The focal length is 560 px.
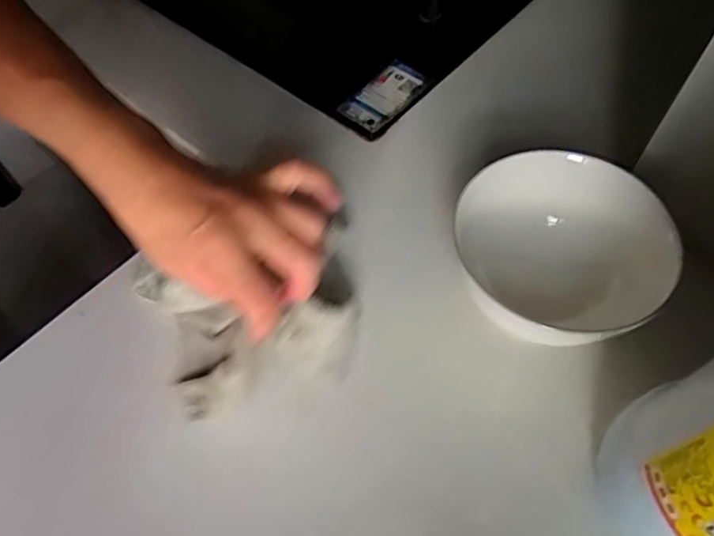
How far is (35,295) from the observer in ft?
4.79

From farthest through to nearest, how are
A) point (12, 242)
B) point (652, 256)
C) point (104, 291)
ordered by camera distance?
point (12, 242)
point (104, 291)
point (652, 256)

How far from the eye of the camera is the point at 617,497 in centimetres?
30.9

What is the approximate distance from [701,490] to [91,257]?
156.4 centimetres

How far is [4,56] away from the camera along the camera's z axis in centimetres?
29.9

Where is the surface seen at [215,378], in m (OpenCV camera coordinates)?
(-0.085, 0.066, 0.330)

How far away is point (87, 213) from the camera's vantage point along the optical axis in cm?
150.6

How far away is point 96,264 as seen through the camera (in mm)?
1532

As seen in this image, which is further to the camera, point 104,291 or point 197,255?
point 104,291

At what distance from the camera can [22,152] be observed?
4.717 feet

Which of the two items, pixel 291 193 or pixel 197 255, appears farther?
pixel 291 193

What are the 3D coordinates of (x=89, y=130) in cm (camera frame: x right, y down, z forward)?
(-14.4, -7.4, 29.2)

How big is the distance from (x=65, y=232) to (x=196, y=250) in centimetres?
140.8

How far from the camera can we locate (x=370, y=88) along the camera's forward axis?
19.42 inches

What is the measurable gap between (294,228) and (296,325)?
0.07m

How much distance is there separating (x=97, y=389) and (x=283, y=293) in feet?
0.64

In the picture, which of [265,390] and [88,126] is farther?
[265,390]

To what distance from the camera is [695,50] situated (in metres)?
0.48

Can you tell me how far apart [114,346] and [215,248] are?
17.4cm

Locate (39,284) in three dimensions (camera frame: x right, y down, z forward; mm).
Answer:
(-865, 47, 1466)

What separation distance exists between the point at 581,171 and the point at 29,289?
149.1 cm

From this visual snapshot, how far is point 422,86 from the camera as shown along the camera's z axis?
1.624ft

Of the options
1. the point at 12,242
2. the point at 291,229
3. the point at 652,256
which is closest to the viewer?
the point at 291,229
